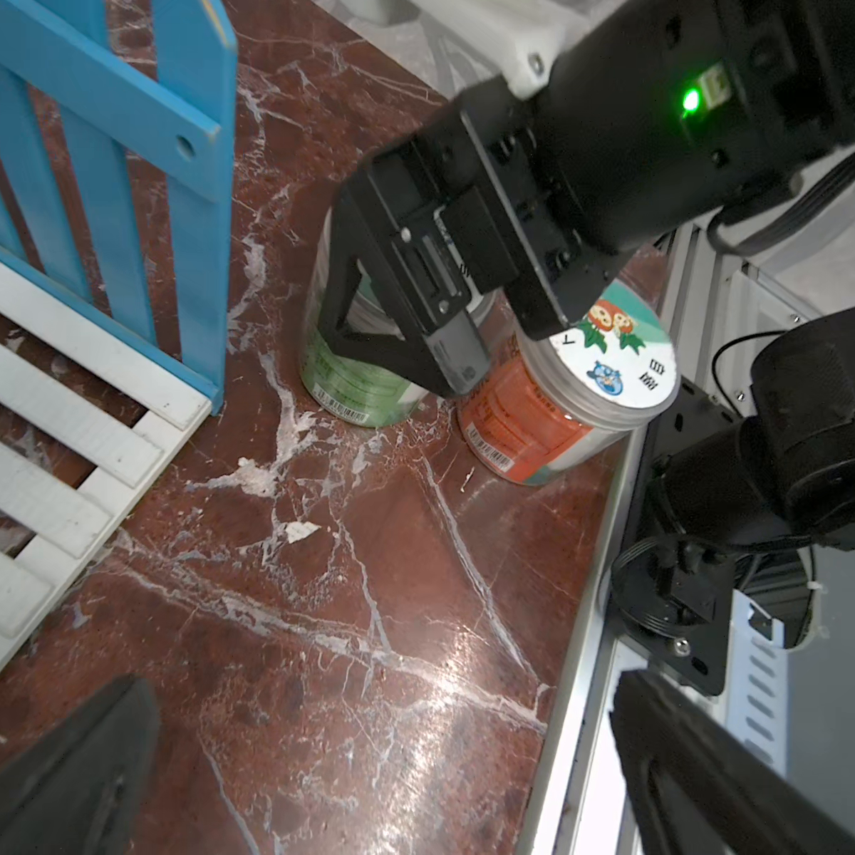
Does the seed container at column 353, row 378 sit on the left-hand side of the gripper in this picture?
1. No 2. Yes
2
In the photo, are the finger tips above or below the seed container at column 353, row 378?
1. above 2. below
2
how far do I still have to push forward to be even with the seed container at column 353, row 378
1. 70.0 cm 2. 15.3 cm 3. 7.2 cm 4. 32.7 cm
2
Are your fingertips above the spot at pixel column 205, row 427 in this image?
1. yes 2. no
2
